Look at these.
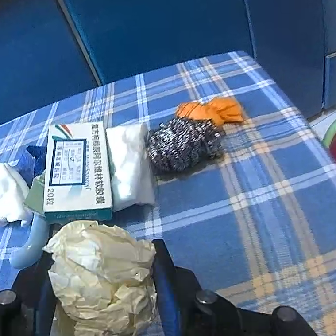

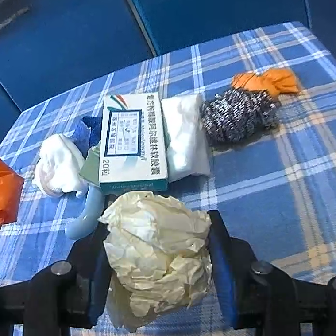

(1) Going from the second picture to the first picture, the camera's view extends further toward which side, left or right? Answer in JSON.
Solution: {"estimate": "right"}
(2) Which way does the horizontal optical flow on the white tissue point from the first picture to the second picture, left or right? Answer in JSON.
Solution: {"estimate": "right"}
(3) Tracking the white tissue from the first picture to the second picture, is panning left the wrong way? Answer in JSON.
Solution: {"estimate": "yes"}
